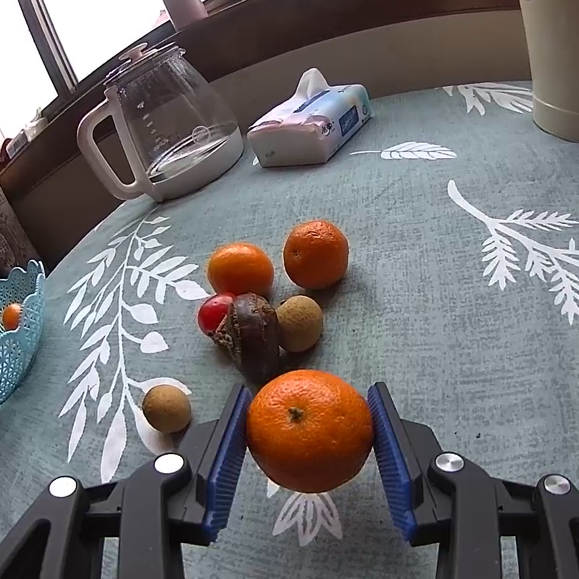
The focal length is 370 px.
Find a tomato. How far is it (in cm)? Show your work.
Position in the image: (214, 312)
Edge pixels: (200, 330), (225, 293)
Apparent size = √((225 − 200)² + (330 − 293)²) = 45 px
Physical size ≈ 2.5 cm
Distance from the camera = focal length × physical size / apparent size = 370 × 2.5 / 45 = 20.6 cm
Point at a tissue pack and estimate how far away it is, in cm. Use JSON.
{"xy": [309, 120], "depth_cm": 32.9}
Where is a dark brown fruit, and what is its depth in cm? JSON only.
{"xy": [253, 330], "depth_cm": 16.1}
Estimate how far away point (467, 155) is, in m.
0.26
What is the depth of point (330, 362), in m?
0.17
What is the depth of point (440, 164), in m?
0.26
